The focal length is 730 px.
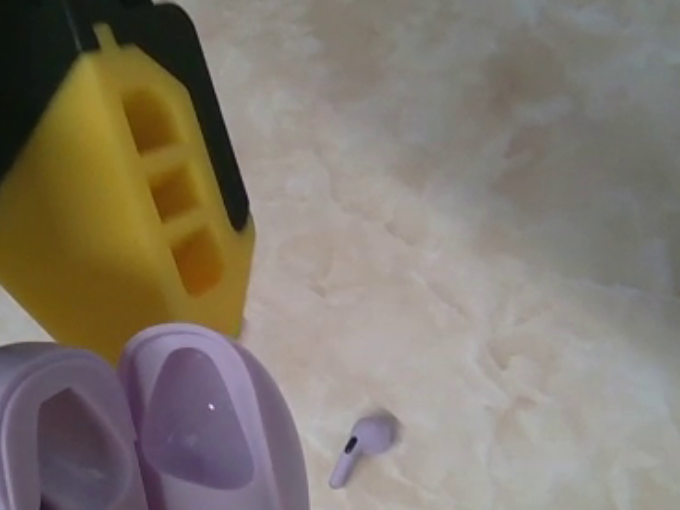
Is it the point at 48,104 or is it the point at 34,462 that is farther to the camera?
the point at 48,104

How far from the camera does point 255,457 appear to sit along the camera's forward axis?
9.3 centimetres

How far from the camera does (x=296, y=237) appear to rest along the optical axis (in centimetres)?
35.4

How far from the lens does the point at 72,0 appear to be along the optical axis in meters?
0.104

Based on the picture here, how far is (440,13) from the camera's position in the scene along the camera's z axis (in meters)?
0.394

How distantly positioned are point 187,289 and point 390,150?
256mm

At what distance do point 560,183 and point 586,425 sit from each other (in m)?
0.110

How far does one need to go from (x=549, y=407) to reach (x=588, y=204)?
94 mm

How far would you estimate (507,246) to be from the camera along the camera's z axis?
0.330 m

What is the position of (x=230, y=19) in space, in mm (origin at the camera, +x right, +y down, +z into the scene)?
(-64, -136, 426)

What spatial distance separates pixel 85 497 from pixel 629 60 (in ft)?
1.116

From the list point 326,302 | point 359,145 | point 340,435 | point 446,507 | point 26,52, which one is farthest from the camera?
point 359,145

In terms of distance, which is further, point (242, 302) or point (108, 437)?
point (242, 302)

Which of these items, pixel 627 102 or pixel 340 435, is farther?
pixel 627 102

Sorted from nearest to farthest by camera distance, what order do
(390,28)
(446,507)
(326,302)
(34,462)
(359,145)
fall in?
(34,462), (446,507), (326,302), (359,145), (390,28)

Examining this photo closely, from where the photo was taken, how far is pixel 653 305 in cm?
30.6

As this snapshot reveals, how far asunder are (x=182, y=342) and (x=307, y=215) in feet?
0.870

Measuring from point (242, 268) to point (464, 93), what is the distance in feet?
0.879

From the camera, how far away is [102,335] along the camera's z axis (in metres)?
0.126

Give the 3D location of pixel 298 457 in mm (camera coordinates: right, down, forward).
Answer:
(-6, 28, 99)

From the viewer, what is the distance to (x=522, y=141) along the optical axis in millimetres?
352

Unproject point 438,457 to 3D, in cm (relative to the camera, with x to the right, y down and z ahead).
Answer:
(4.0, 8.3, 29.6)

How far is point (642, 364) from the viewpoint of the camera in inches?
11.69
